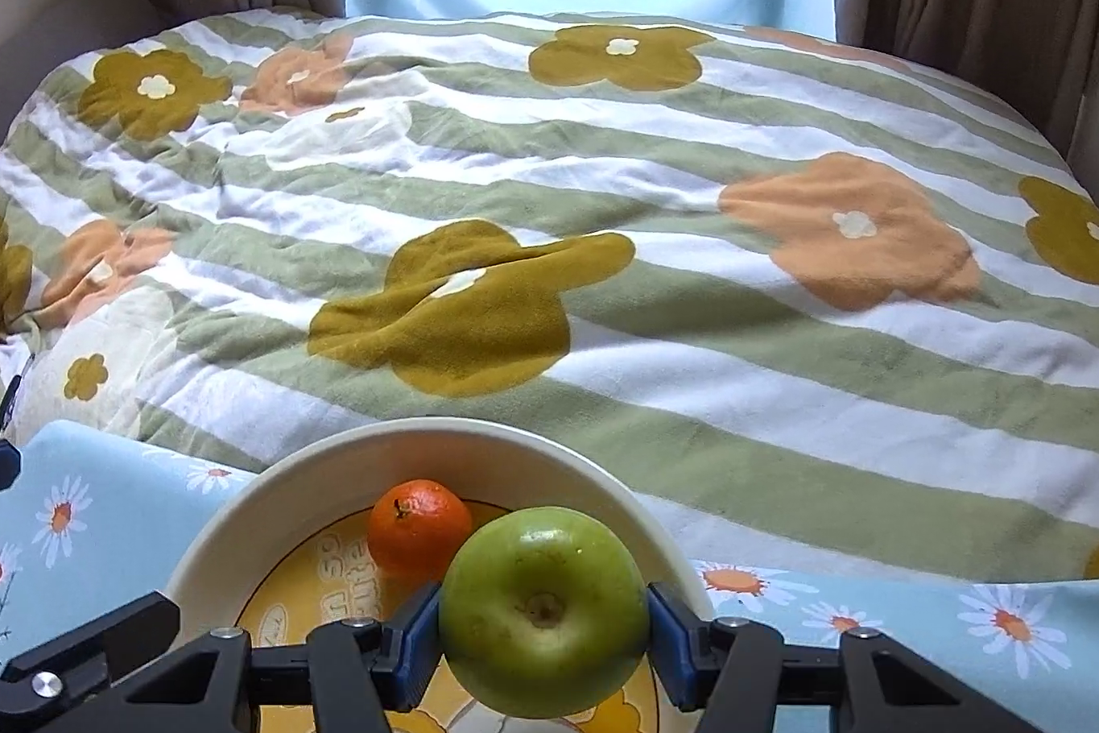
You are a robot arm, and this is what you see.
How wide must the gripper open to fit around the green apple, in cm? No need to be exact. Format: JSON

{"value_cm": 4}

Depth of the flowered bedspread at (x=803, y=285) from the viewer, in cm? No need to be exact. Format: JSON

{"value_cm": 47}

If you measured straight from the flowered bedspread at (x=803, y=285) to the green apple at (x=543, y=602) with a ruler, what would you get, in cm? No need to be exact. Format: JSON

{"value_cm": 46}

